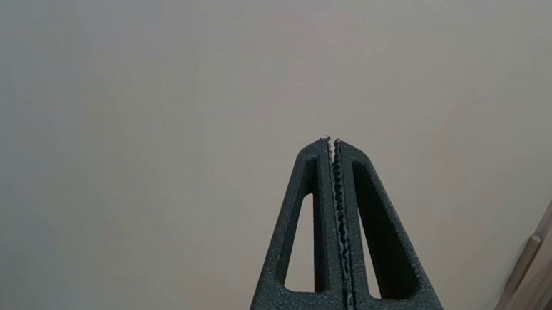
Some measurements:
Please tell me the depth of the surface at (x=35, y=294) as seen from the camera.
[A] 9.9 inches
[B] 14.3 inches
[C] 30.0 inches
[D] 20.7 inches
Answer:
[C] 30.0 inches
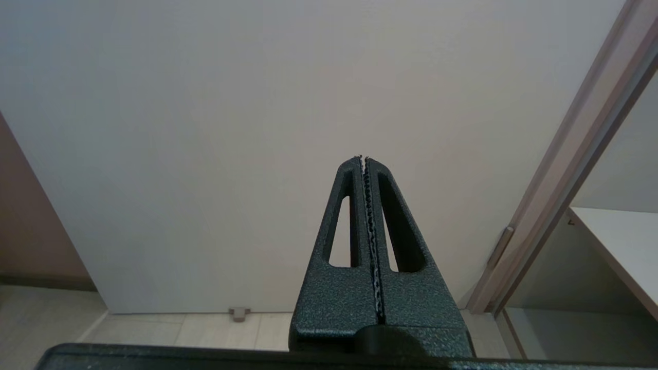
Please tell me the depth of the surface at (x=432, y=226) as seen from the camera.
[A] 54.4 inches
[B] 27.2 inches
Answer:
[B] 27.2 inches
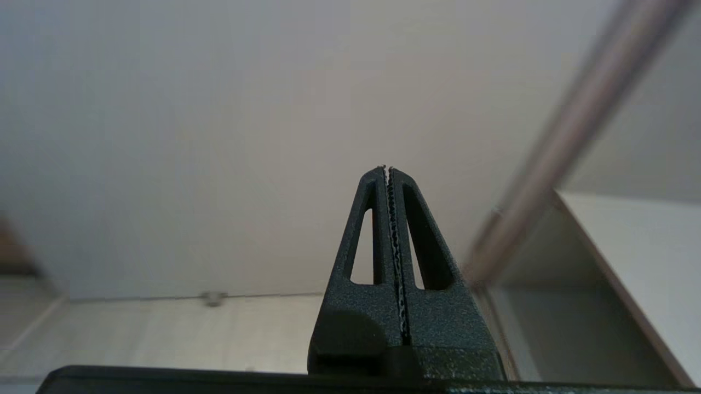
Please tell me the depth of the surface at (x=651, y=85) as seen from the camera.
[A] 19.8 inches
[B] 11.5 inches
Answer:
[A] 19.8 inches
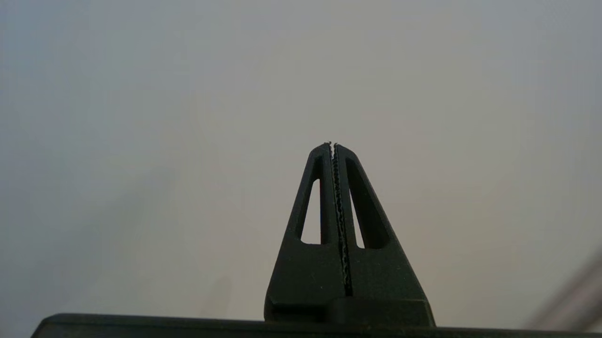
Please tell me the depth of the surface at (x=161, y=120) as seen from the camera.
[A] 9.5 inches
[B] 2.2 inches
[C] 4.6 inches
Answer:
[A] 9.5 inches
